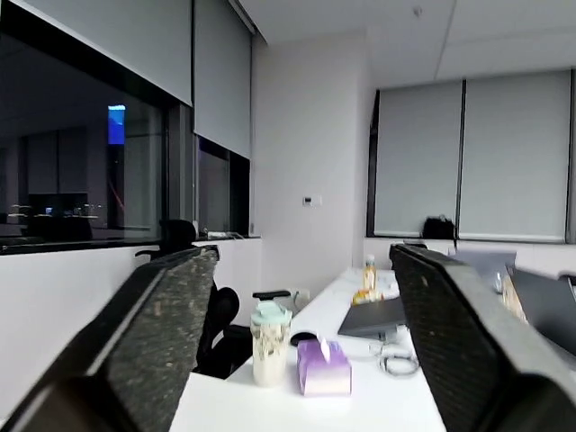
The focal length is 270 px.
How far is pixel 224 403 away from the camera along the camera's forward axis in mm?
495

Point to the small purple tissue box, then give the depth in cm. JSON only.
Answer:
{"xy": [324, 369], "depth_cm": 52.7}

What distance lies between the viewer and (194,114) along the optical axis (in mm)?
1804

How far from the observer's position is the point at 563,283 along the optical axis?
64.9 centimetres

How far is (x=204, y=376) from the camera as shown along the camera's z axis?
0.58 meters

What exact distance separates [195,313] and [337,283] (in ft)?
4.81

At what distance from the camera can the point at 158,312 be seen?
64 millimetres

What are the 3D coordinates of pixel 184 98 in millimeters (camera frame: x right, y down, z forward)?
(-711, -851, 1720)

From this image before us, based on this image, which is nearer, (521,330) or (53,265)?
(521,330)

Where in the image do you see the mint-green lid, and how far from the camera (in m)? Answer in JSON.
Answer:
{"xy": [271, 313], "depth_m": 0.560}

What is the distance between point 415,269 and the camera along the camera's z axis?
0.261ft

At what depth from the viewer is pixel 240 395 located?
0.52m

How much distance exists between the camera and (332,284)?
4.842ft

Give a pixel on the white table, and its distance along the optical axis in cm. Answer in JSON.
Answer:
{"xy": [377, 409], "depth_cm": 49.5}

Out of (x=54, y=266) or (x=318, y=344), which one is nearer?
(x=318, y=344)

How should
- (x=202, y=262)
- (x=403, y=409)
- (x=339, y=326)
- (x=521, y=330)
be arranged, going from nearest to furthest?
1. (x=521, y=330)
2. (x=202, y=262)
3. (x=403, y=409)
4. (x=339, y=326)

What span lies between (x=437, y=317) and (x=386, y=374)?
25.23 inches

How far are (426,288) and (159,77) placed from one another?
6.222ft

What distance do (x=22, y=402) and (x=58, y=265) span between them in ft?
4.18

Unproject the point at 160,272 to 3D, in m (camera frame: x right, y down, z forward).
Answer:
(-0.034, 0.009, 0.067)
